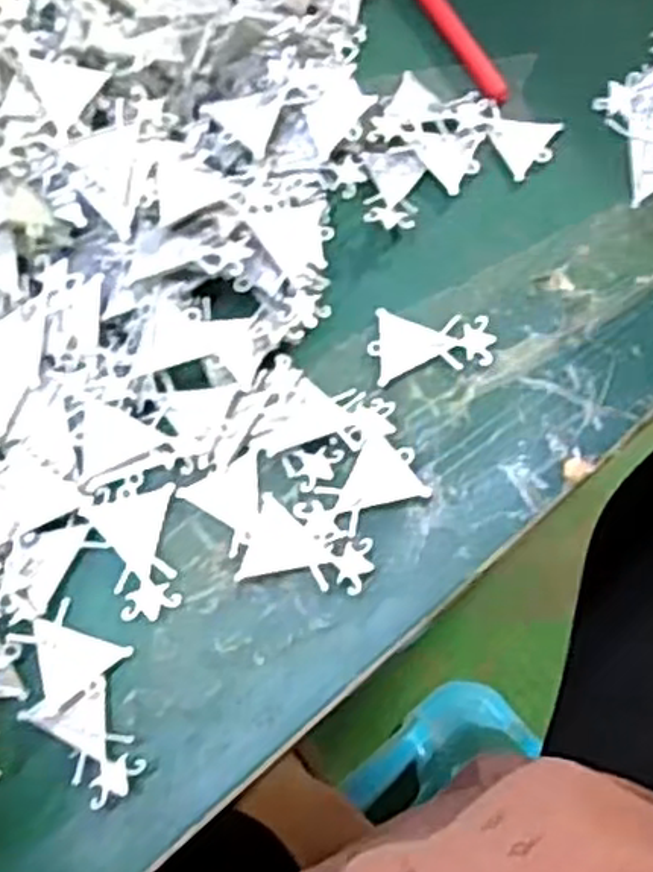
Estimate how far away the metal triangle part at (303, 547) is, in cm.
32.0
